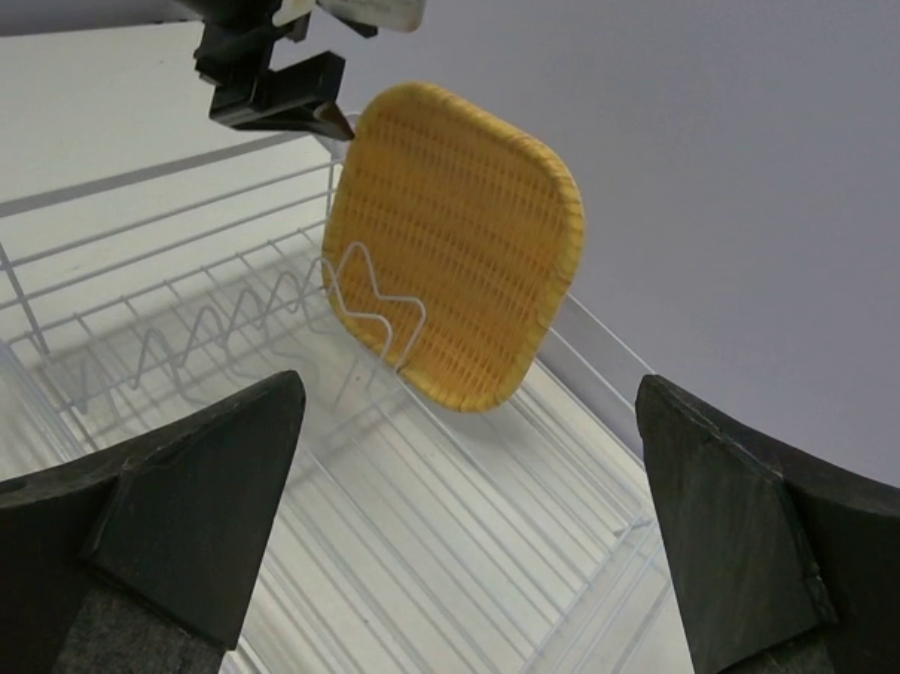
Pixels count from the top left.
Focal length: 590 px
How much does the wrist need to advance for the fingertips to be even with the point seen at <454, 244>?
It's 19.9cm.

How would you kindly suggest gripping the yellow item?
Gently, by its rim.

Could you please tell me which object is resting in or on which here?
The yellow woven tray is propped upright in the white wire rack.

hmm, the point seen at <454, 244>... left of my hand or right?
left

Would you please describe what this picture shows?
A yellow woven tray with rounded corners stands in a white wire rack, with dark gripper fingers at the sides and another black gripper at the top left.

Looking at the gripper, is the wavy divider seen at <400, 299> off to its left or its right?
Left, as far as I can tell.

